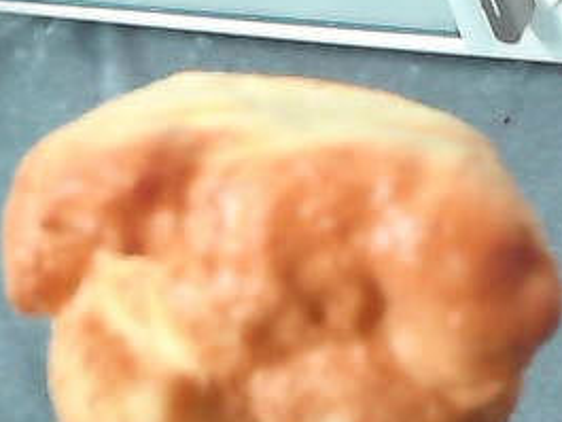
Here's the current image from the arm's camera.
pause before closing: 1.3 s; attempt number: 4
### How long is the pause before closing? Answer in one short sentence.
The pause before closing is 1.3 s.

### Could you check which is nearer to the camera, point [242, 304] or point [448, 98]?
Point [242, 304]

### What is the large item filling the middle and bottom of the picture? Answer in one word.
Bread

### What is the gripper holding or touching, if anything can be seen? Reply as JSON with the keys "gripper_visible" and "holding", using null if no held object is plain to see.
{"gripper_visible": false, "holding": null}

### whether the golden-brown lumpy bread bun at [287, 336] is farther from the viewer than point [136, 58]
Nope

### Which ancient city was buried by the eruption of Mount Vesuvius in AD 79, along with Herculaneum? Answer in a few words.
The Roman city of Pompeii

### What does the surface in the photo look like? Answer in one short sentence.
It is a plain, blue-grey surface.

